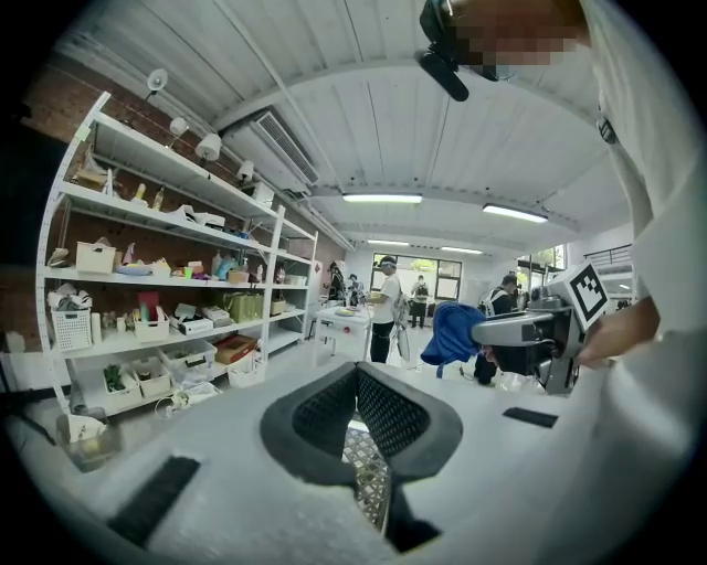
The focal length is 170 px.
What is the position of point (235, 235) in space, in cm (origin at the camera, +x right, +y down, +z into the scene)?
(-110.2, -44.3, 133.8)

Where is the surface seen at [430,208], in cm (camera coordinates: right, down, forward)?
(154.7, -152.8, 305.5)

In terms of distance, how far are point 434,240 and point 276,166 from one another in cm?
407.6

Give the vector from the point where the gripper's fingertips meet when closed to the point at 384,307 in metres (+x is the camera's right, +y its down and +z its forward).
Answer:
(0.345, 0.227, 1.769)

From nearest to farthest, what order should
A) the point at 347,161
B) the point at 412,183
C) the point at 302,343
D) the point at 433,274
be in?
the point at 347,161 → the point at 412,183 → the point at 302,343 → the point at 433,274

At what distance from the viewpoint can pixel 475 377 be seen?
1.867 meters

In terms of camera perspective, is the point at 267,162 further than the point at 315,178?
No

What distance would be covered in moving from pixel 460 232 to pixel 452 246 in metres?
0.600

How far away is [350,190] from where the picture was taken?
273.0 centimetres

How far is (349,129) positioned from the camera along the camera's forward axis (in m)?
1.513

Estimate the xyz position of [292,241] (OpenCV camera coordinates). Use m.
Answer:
(-1.209, -0.820, 3.100)

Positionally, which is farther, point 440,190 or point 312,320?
point 312,320

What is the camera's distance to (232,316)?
147.1 cm

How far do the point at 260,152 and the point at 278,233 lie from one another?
1.035 m

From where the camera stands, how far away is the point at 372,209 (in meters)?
3.533

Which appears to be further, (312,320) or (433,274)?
(433,274)

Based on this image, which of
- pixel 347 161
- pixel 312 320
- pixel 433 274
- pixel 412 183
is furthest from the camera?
pixel 433 274

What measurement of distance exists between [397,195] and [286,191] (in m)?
1.859

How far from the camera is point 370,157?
1.954 metres

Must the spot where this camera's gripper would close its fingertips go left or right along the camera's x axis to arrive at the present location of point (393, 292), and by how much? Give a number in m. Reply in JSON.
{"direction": "right", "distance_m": 0.431}

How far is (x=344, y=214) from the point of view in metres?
4.059

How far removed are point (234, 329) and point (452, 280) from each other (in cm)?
555.8

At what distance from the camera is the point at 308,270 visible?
9.381 feet

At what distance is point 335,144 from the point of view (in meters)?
1.764

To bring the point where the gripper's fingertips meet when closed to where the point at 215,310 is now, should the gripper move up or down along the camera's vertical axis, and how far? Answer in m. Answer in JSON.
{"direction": "down", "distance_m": 0.215}

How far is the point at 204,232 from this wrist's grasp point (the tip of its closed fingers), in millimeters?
1532

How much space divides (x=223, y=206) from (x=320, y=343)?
101.20 inches
